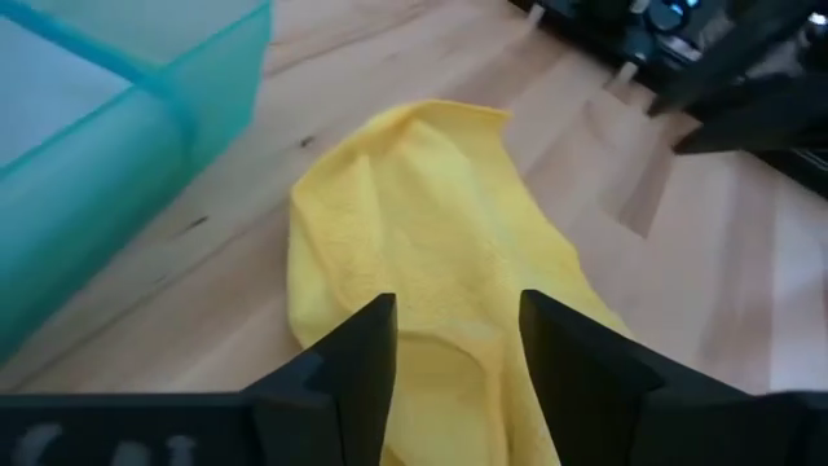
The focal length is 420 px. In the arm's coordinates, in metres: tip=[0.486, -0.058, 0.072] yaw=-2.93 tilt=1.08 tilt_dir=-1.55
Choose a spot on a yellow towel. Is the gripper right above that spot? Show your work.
Yellow towel: pixel (421, 225)
Where the gripper would land: (383, 398)
Gap right in the image ≈ 0.014 m
Gap up in the image ≈ 0.090 m
Image right, in the arm's axes = (cos(yaw), sin(yaw)) = (cos(-2.93), sin(-2.93)) = (-0.978, -0.210)
Image up, in the arm's axes = (-sin(yaw), cos(yaw)) = (0.210, -0.978)
Move = gap right × image right + gap up × image up = 0.014 × (-0.978, -0.210) + 0.090 × (0.210, -0.978) = (0.005, -0.091) m
New position = tip + move = (0.486, -0.058) + (0.005, -0.091) = (0.491, -0.149) m
Length of the move = √(0.005² + (-0.091)²) = 0.091 m
Lined up (within 0.02 m)? 0.091 ≥ 0.02, so no
